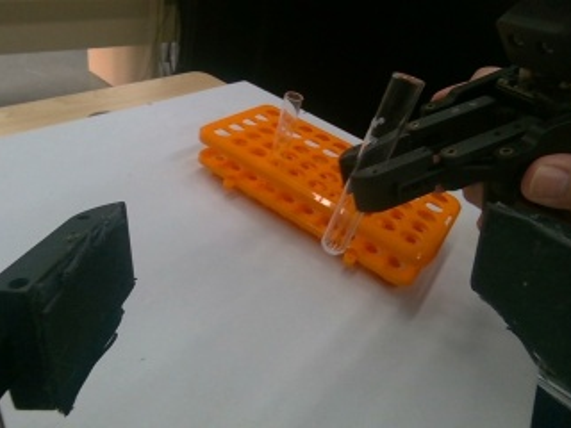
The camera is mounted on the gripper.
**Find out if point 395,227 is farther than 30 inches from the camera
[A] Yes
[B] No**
[B]

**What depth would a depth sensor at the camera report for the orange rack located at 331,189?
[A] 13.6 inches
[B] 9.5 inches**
[A]

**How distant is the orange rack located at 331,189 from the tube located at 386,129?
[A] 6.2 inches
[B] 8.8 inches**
[A]

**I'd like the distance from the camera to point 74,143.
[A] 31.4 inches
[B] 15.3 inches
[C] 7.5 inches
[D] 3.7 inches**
[B]

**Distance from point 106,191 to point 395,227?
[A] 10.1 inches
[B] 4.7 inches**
[A]

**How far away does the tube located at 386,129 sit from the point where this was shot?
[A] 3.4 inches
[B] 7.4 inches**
[B]

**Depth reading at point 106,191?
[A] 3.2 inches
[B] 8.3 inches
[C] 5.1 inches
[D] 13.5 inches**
[D]

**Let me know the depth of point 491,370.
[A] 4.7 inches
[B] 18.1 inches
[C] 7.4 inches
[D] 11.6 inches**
[D]

